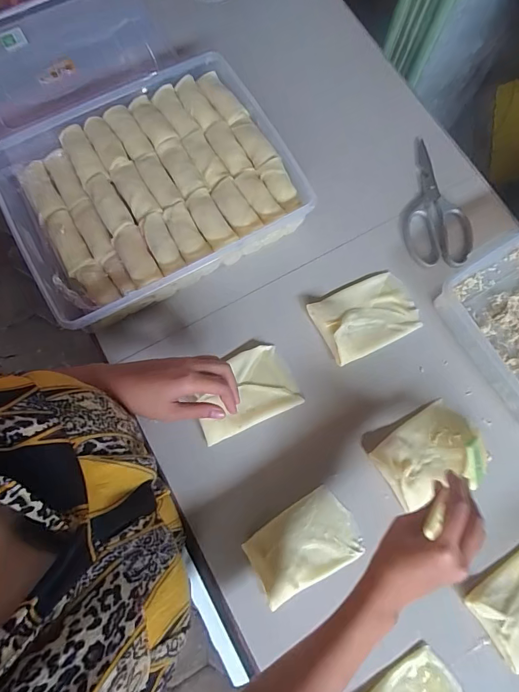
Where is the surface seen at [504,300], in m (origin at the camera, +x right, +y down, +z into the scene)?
(0.336, -0.063, 0.555)

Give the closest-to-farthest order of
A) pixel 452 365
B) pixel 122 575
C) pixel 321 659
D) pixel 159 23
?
pixel 122 575, pixel 321 659, pixel 452 365, pixel 159 23

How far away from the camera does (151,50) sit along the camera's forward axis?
0.763 meters

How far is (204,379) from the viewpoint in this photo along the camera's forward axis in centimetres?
41.0

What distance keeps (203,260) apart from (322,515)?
0.342 m

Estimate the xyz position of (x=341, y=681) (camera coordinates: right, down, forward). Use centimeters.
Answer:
(6.9, 28.5, 34.4)

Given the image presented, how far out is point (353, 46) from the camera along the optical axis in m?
0.759

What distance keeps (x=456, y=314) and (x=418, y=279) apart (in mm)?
69

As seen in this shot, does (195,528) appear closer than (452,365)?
Yes

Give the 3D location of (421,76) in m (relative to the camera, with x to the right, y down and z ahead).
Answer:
(0.340, -0.566, 0.850)

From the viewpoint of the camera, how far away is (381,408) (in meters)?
0.523

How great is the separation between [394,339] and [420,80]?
26.05 inches

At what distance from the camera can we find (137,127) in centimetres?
56.4

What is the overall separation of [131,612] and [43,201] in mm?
531

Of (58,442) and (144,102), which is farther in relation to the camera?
(144,102)

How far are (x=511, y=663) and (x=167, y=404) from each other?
471 mm

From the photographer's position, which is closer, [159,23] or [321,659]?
[321,659]

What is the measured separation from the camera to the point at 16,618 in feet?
0.651

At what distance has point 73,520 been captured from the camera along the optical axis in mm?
270

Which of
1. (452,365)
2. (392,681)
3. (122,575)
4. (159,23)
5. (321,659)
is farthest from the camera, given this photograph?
(159,23)

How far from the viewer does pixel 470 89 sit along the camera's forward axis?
3.276ft

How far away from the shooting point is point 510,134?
3.361 feet

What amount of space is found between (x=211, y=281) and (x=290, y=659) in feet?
1.397
